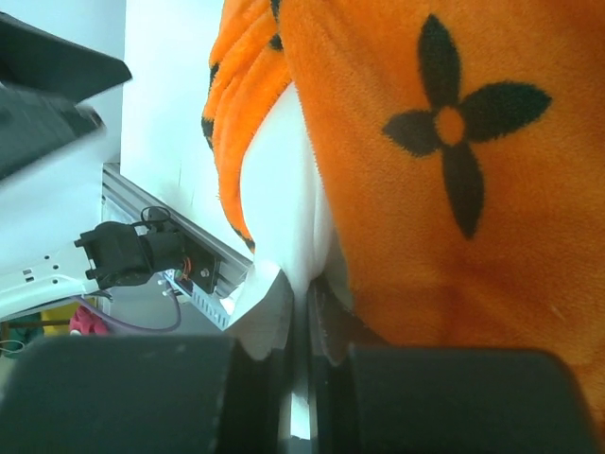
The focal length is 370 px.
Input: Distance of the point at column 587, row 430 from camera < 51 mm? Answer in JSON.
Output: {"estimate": true}
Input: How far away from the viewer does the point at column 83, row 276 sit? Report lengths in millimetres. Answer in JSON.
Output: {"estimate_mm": 466}
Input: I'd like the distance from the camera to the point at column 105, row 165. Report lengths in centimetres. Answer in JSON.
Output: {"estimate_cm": 75.6}
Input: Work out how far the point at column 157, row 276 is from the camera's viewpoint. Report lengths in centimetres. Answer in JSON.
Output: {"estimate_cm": 68.1}
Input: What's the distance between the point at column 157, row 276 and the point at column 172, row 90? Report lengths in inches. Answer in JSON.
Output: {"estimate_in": 13.1}
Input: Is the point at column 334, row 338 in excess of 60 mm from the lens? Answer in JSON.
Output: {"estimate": true}
